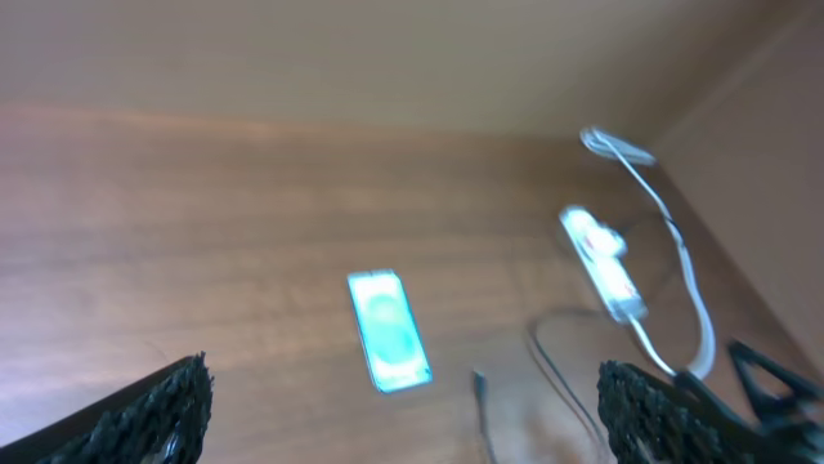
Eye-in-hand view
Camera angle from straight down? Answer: 41 degrees
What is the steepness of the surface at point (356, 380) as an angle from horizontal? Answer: 0 degrees
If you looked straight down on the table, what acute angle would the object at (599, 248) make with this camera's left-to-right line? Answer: 71 degrees
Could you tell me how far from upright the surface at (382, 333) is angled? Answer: 88 degrees
